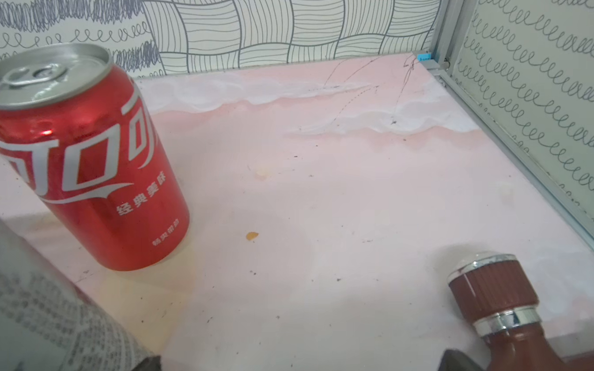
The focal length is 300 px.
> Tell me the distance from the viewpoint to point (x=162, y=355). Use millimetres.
162 millimetres from the camera.
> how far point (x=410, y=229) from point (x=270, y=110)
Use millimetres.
187 millimetres
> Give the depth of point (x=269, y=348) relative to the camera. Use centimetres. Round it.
Close to 16 centimetres.
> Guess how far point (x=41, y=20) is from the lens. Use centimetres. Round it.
Maybe 35 centimetres.
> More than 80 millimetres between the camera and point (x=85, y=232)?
Yep.
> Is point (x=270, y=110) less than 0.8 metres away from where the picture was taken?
Yep.
